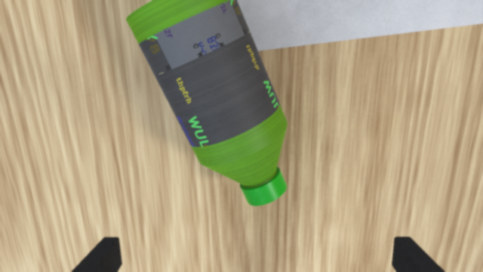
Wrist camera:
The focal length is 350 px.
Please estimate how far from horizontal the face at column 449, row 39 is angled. 0 degrees
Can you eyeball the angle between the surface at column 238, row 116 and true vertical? 74 degrees
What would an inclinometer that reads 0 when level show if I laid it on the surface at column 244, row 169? 35 degrees
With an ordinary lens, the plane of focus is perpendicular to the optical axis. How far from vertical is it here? 71 degrees
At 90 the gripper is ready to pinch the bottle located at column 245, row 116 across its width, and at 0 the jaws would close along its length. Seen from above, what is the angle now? 67 degrees
